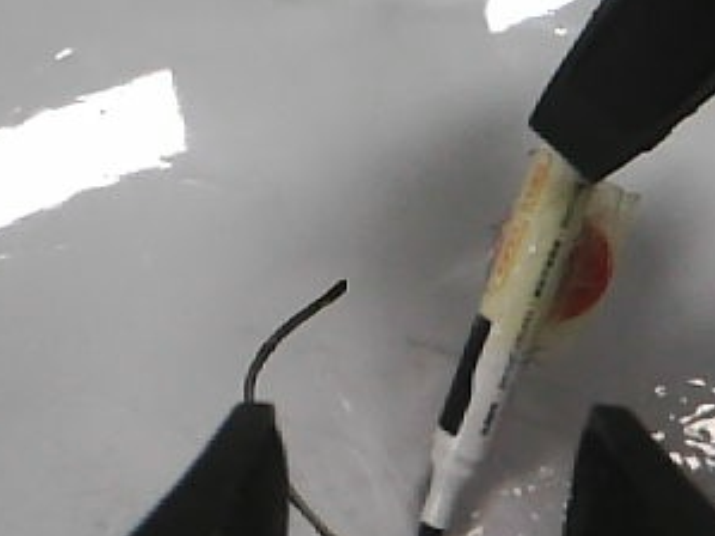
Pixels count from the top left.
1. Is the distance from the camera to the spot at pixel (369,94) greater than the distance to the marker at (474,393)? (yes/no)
Yes
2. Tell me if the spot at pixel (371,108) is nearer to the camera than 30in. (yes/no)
Yes
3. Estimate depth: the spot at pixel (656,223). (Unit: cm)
Approximately 36.2cm.
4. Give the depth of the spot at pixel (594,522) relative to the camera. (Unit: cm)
The depth is 9.5cm.
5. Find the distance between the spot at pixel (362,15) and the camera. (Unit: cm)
Somewhere near 35.2cm.
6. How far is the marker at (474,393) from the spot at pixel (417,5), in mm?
roughly 142mm
